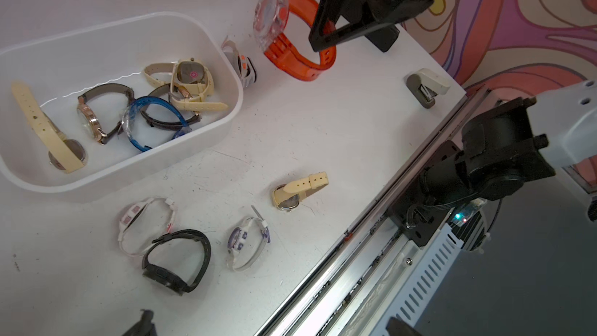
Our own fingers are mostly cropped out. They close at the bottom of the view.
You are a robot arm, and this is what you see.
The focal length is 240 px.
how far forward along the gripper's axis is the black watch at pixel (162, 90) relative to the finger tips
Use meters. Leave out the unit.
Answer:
0.275
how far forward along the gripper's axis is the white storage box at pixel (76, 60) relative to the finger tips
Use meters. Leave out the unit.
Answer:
0.258
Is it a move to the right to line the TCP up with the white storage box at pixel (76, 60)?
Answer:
no
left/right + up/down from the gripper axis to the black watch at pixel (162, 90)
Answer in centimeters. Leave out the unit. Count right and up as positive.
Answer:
-13.6, 6.1
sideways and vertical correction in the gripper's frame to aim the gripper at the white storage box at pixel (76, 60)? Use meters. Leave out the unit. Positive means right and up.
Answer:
-0.222, 0.093
